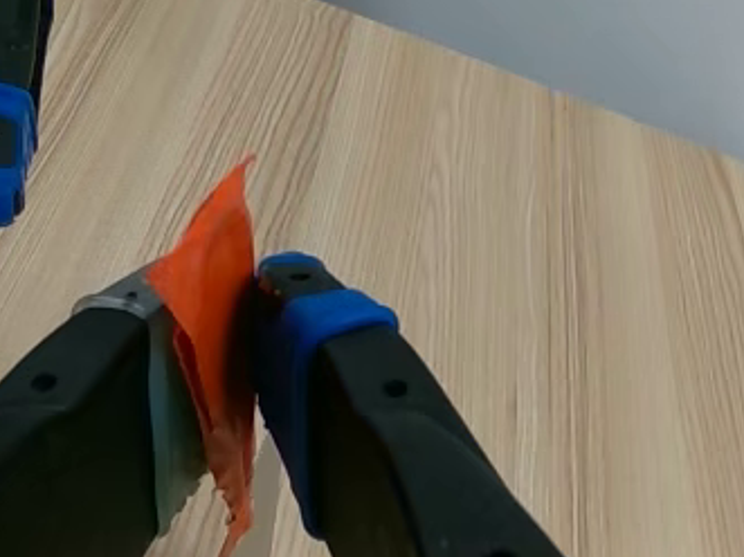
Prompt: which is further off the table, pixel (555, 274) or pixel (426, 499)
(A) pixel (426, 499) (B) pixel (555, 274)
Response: (A) pixel (426, 499)

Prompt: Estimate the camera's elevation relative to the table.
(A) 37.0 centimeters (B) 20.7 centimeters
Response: (A) 37.0 centimeters

